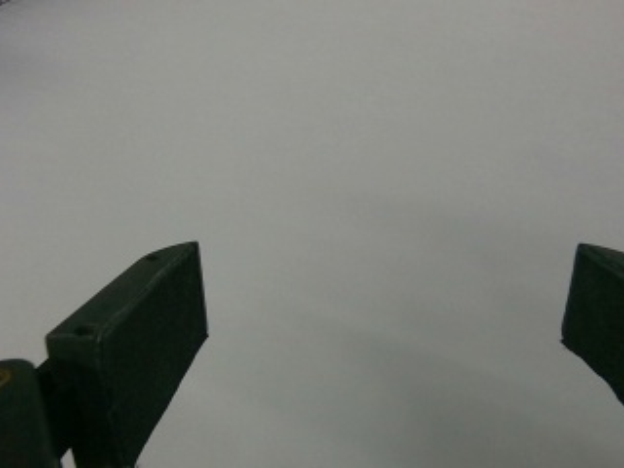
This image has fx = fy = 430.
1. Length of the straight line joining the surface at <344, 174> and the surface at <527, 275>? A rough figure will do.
Roughly 10 cm
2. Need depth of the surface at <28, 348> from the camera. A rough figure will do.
Roughly 18 cm
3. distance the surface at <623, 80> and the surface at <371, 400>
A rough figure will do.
Roughly 25 cm
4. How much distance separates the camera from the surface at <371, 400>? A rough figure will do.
Roughly 15 cm
